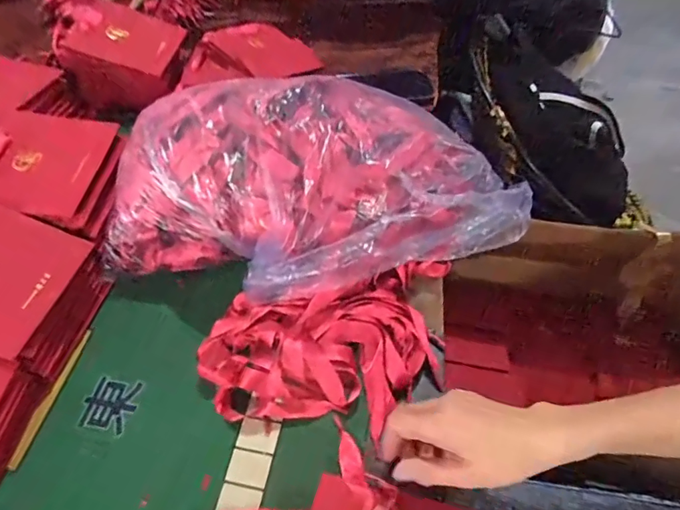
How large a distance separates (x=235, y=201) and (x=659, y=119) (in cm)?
133.2

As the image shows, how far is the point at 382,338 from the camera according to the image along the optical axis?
487 mm

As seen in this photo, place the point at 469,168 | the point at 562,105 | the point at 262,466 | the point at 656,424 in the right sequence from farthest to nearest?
1. the point at 562,105
2. the point at 469,168
3. the point at 262,466
4. the point at 656,424

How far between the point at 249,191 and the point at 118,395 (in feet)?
0.850

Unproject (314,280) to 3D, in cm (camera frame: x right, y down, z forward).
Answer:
(-2.5, 2.5, 45.3)

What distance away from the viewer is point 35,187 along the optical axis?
1.741 ft

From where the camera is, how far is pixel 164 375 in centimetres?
57.3

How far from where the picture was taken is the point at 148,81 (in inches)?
27.59

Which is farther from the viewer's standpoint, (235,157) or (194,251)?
(194,251)

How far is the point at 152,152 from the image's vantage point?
0.496 metres

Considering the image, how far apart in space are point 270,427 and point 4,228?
1.141ft

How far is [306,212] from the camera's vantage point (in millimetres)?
445

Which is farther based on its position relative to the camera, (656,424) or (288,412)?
(288,412)

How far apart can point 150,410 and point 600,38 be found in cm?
101.7

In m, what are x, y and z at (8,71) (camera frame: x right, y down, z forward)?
(-0.474, -0.263, 0.676)

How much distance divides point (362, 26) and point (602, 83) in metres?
0.964

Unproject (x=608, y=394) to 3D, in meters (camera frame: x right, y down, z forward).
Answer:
(0.488, 0.254, 0.860)

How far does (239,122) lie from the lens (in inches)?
18.03

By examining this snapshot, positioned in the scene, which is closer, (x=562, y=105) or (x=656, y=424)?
(x=656, y=424)

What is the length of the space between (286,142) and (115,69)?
40.5 cm

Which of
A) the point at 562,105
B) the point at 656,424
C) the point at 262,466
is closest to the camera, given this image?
the point at 656,424

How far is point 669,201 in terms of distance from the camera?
1242mm

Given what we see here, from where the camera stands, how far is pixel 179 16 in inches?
35.67
